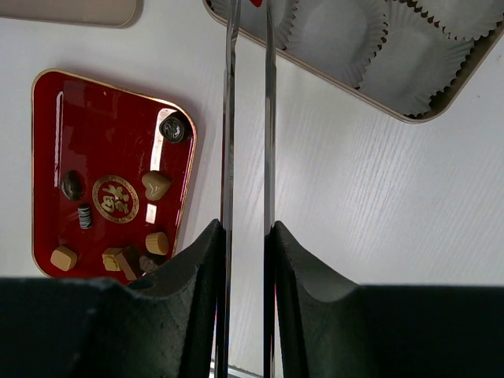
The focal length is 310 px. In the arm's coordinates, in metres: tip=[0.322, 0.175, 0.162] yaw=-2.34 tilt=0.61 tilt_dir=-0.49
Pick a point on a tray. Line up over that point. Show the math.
Tray: pixel (97, 129)
Where the gripper would land: (280, 164)
Offset right in the picture: about -0.183 m
Offset up in the picture: about 0.028 m
Picture right, in the arm's axes = (cos(yaw), sin(yaw)) = (cos(-2.34), sin(-2.34)) = (-0.696, -0.718)
Picture up, in the arm's axes = (-sin(yaw), cos(yaw)) = (0.718, -0.696)
Move = offset right * picture right + offset up * picture up = -0.183 * (-0.696, -0.718) + 0.028 * (0.718, -0.696) = (0.147, 0.112) m
Target = tip + move = (0.322, 0.175) + (0.147, 0.112) = (0.469, 0.287) m
Length of the move = sqrt(0.147^2 + 0.112^2) = 0.185 m
Lined up before the move (within 0.02 m)? 0.185 >= 0.02, so no
